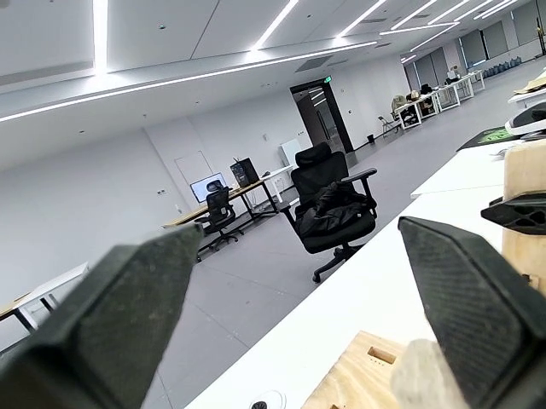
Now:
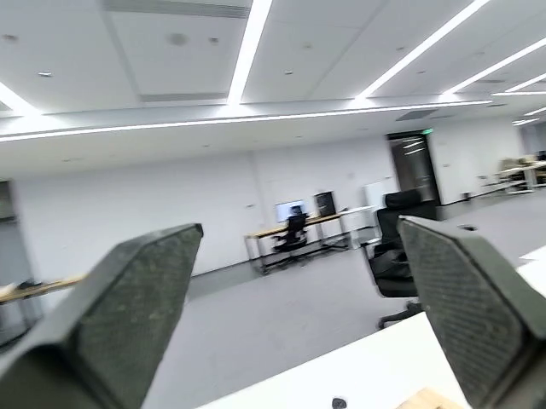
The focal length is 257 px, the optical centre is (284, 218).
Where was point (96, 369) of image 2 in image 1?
on the gripper
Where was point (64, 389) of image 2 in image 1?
on the gripper
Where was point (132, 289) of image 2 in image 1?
on the gripper
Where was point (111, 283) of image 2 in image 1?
on the gripper
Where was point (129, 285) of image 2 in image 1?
on the gripper
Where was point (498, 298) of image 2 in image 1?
on the gripper
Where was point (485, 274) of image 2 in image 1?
on the gripper
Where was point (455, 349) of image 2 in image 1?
on the gripper
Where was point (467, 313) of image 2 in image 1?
on the gripper
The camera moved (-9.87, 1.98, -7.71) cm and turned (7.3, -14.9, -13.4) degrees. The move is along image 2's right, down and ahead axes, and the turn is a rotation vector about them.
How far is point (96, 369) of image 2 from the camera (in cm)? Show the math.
Same point in image 1: it moves with the camera, so can't triangulate
Depth by eye ≈ 5.0 cm
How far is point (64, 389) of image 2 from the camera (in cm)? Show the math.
Same point in image 1: it moves with the camera, so can't triangulate
Depth by eye ≈ 4.6 cm
